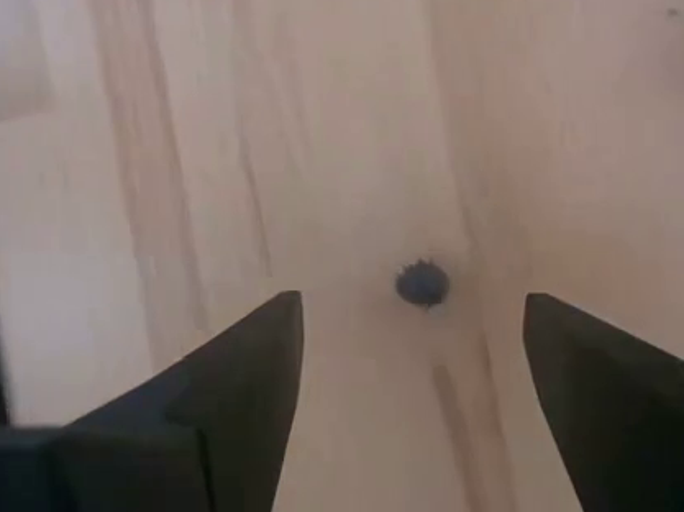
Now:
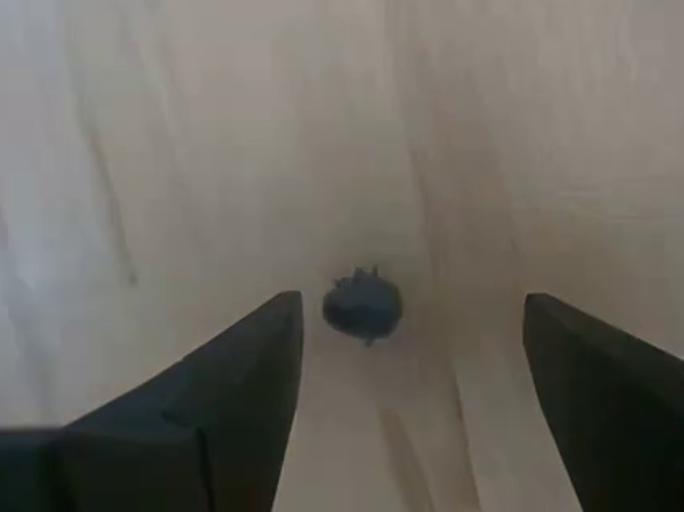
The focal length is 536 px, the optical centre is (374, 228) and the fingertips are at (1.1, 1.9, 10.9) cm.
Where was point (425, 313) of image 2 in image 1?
[464, 290]
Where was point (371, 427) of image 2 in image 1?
[425, 379]
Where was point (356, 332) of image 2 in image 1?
[417, 303]
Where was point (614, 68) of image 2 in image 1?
[587, 124]
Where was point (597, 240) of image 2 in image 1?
[583, 241]
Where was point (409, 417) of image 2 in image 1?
[454, 370]
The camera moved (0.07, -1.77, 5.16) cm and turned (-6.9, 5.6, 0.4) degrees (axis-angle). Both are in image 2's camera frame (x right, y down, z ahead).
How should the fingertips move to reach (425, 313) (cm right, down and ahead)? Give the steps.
Same point in image 1: (464, 290)
Lens distortion: small
With the camera's turn undone = (464, 290) rotated by (6.9, -5.6, -0.4) degrees = (411, 224)
Disparity in y = 224 - 313 = -89 px
Pixels from centre = 224 - 228 = -4 px
Depth = (focal length * move down - pixels from centre * move ahead) / disparity = (536 * (-1.77) - (-4) * 5.16) / (-89) = (-948.72 - (-20.64)) / (-89) = -928.08 / (-89) = 10.4 cm
Right of the camera = (x - centre x) * depth / focal length = (425 - 374) * 10.4 / 536 = 1.0 cm
Down from the camera = (y - centre y) * depth / focal length = (313 - 228) * 10.4 / 536 = 1.6 cm
Offset = (right, down, depth) - fingertips = (1.0, 1.6, 10.4) - (1.1, 1.9, 10.9) = (-0.1, -0.3, -0.5) cm
If I closed now, would that point be between the fingertips? yes
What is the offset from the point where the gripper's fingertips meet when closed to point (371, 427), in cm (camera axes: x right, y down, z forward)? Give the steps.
Same point in image 1: (425, 379)
Lens distortion: small
With the camera's turn undone = (425, 379) rotated by (6.9, -5.6, -0.4) degrees = (373, 311)
Disparity in y = 311 - 427 = -116 px
Pixels from centre = 311 - 228 = 83 px
Depth = (focal length * move down - pixels from centre * move ahead) / disparity = (536 * (-1.77) - 83 * 5.16) / (-116) = (-948.72 - 428.28) / (-116) = -1377 / (-116) = 11.9 cm
Right of the camera = (x - centre x) * depth / focal length = (371 - 374) * 11.9 / 536 = -0.1 cm
Down from the camera = (y - centre y) * depth / focal length = (427 - 228) * 11.9 / 536 = 4.4 cm
Offset = (right, down, depth) - fingertips = (-0.1, 4.4, 11.9) - (1.1, 1.9, 10.9) = (-1.2, 2.5, 1.0) cm
If I closed now, would that point be between the fingertips? no
